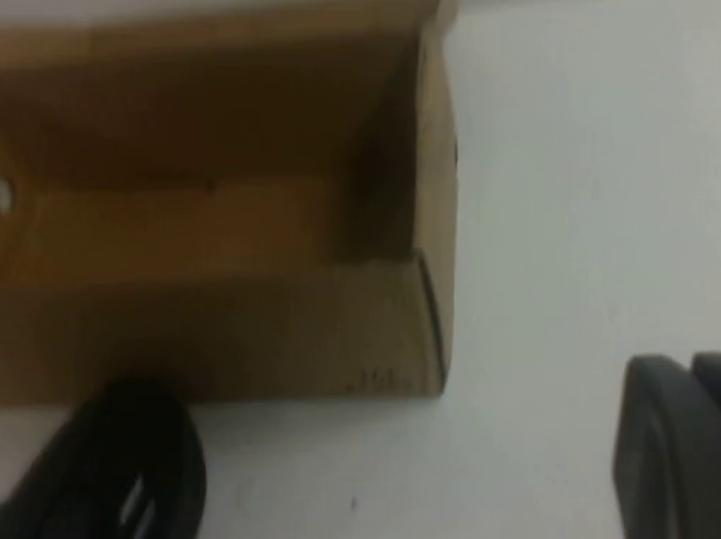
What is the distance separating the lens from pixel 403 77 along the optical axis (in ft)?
1.760

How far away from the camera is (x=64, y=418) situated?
19.92 inches

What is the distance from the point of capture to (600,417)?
0.449m

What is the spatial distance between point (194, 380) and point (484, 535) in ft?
0.553

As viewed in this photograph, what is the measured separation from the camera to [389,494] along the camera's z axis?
0.438m

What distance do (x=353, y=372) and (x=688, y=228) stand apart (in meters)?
0.237

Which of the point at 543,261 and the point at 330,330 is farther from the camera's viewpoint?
the point at 543,261

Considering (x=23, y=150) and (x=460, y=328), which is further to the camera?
(x=23, y=150)

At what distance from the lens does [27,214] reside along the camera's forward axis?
0.619m

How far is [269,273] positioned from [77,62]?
262mm

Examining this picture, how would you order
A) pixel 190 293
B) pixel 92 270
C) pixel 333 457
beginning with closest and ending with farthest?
1. pixel 190 293
2. pixel 333 457
3. pixel 92 270

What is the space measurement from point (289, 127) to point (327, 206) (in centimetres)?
6.0

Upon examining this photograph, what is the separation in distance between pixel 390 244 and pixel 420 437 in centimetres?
14.4

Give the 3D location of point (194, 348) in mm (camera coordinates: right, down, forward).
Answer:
(-84, 40, 433)

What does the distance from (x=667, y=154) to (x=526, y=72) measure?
0.458 feet

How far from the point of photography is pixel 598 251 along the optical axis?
53.0 cm

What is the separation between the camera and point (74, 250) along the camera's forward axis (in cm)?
60.1

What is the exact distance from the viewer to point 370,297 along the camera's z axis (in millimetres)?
387

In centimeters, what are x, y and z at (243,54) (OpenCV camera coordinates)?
(-7.3, -13.5, 53.6)

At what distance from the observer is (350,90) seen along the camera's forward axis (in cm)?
54.9

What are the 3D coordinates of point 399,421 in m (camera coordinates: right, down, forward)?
(0.021, 0.083, 0.468)

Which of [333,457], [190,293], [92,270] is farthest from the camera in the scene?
[92,270]

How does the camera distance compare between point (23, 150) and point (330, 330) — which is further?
point (23, 150)
